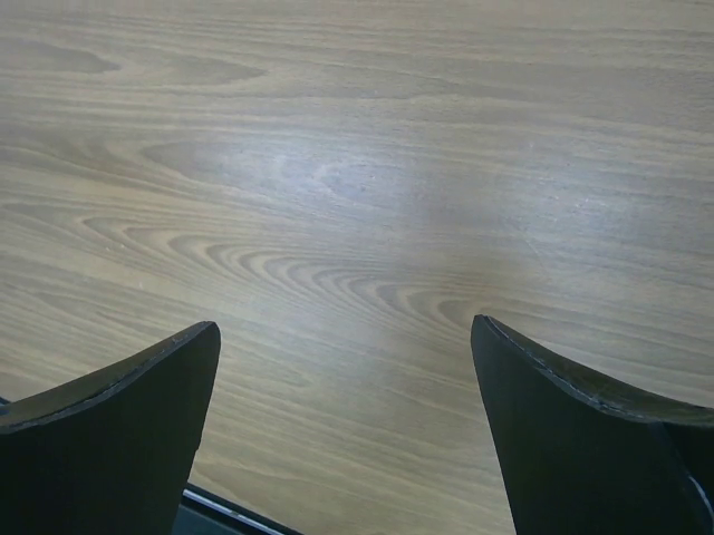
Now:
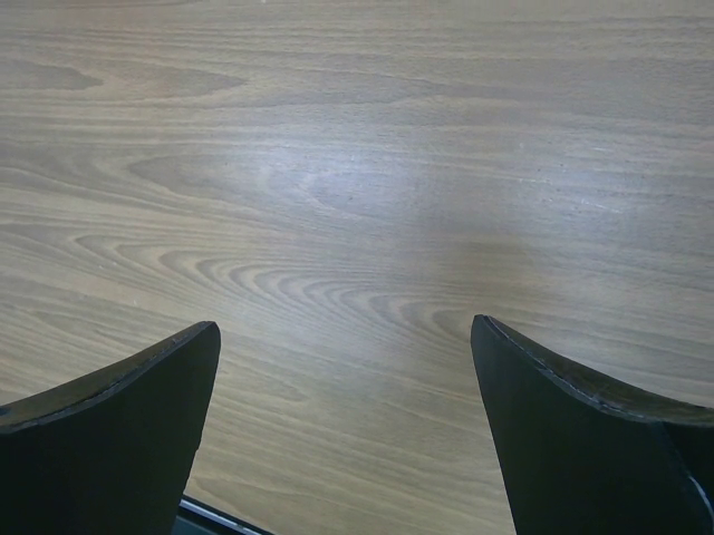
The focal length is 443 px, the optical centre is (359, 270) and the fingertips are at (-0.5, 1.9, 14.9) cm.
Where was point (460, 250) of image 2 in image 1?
[468, 242]
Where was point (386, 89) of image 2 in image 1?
[403, 86]
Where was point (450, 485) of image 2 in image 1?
[448, 471]
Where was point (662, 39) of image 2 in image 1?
[666, 51]
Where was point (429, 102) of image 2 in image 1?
[443, 99]
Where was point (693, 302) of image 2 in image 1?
[688, 298]
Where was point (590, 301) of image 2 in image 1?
[591, 295]
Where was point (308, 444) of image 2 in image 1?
[310, 429]
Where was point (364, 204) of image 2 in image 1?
[376, 195]
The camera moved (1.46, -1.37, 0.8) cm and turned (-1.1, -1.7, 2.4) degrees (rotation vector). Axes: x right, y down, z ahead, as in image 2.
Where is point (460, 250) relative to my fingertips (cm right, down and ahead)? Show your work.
In image 1: (468, 242)
Lens distortion: small
Without the rotation = (468, 242) rotated by (1.1, 1.7, -2.4) degrees = (481, 228)
Disparity in y = 228 − 250 = -22 px
Pixels from centre = 228 − 270 = -42 px
Depth = (focal length × move down − pixels from centre × move ahead) / disparity = (443 × (-1.37) − (-42) × 0.8) / (-22) = (-606.91 − (-33.6)) / (-22) = -573.31 / (-22) = 26.1 cm
Right of the camera = (x − centre x) × depth / focal length = (460 − 359) × 26.1 / 443 = 6.0 cm
Down from the camera = (y − centre y) × depth / focal length = (250 − 270) × 26.1 / 443 = -1.2 cm
Offset = (right, down, depth) − fingertips = (6.0, -1.2, 26.1) − (-0.5, 1.9, 14.9) = (6.5, -3.1, 11.2) cm
Between the fingers? no
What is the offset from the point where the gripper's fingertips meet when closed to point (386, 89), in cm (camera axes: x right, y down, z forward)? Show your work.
In image 1: (403, 86)
Lens distortion: small
Without the rotation = (403, 86) rotated by (1.1, 1.7, -2.4) degrees = (409, 73)
Disparity in x = 409 − 386 = 23 px
Pixels from centre = 409 − 359 = 50 px
Depth = (focal length × move right − pixels from centre × move ahead) / disparity = (443 × 1.46 − 50 × 0.8) / 23 = (646.78 − 40) / 23 = 606.78 / 23 = 26.4 cm
Right of the camera = (x − centre x) × depth / focal length = (386 − 359) × 26.4 / 443 = 1.6 cm
Down from the camera = (y − centre y) × depth / focal length = (89 − 270) × 26.4 / 443 = -10.8 cm
Offset = (right, down, depth) − fingertips = (1.6, -10.8, 26.4) − (-0.5, 1.9, 14.9) = (2.1, -12.7, 11.5) cm
Between the fingers? no
